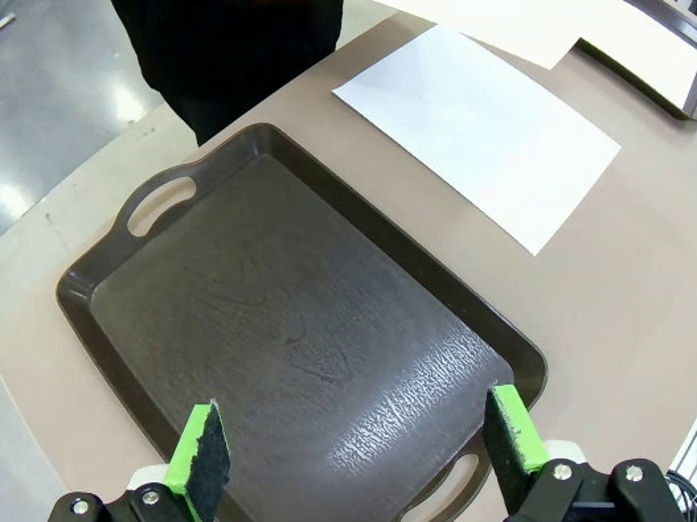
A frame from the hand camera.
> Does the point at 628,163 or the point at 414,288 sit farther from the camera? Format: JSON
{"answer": "point at 628,163"}
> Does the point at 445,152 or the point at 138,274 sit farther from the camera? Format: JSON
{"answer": "point at 445,152"}
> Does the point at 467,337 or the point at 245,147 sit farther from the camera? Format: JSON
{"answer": "point at 245,147"}
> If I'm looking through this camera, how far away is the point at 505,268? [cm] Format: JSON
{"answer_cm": 42.9}
